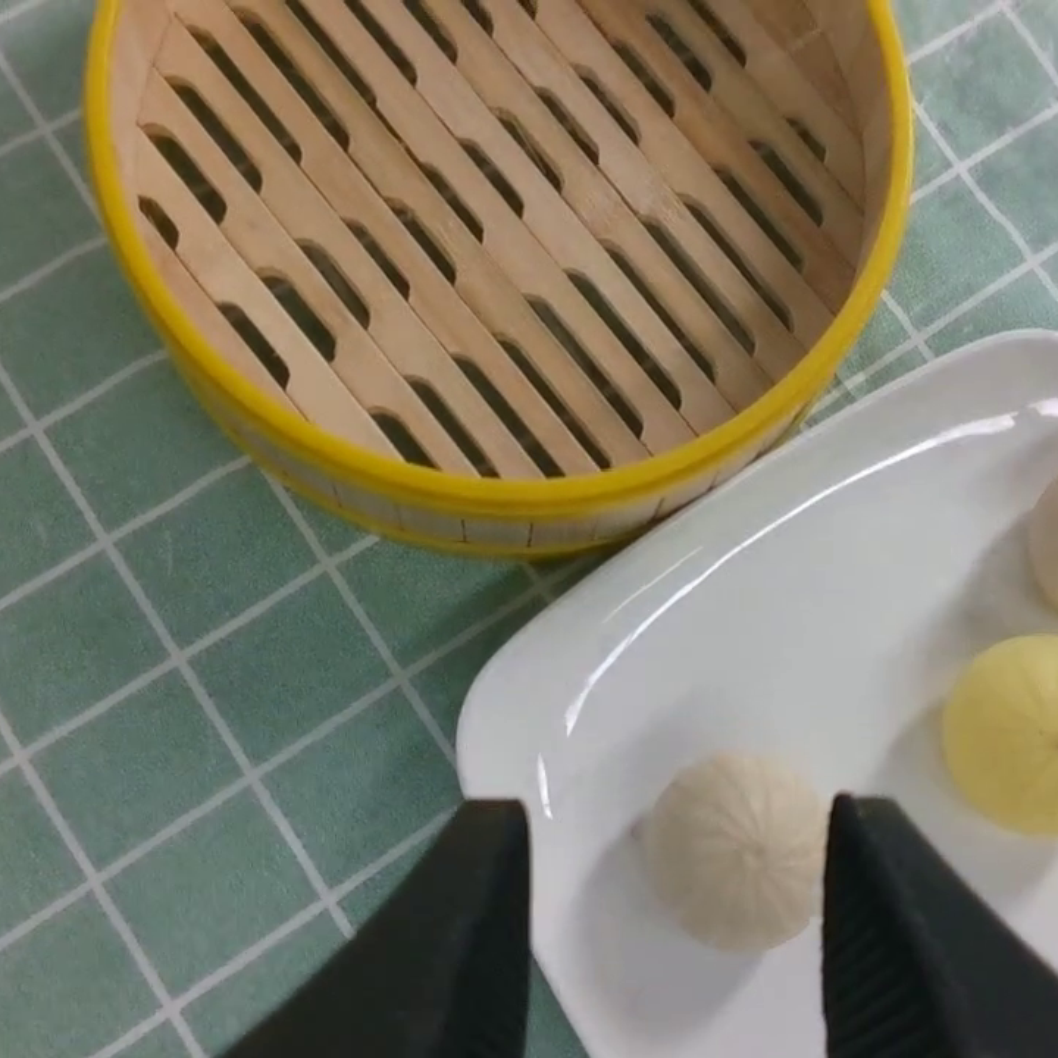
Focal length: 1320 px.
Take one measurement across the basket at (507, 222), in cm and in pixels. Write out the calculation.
Actual size ≈ 19.9 cm
Edges: (128, 278), (886, 278)
Size in pixels = 886 - 128 = 758 px
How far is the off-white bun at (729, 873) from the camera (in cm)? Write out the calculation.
Actual size ≈ 5.0 cm
Edges: (723, 949), (739, 756)
Size in pixels = sqrt((739 - 723)^2 + (949 - 756)^2) = 194 px
Distance from the camera = focal length * actual size / size in pixels = 1320 * 5.0 / 194 = 34.0 cm
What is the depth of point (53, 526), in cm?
38.6
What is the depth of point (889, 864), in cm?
10.1
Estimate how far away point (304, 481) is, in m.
0.36
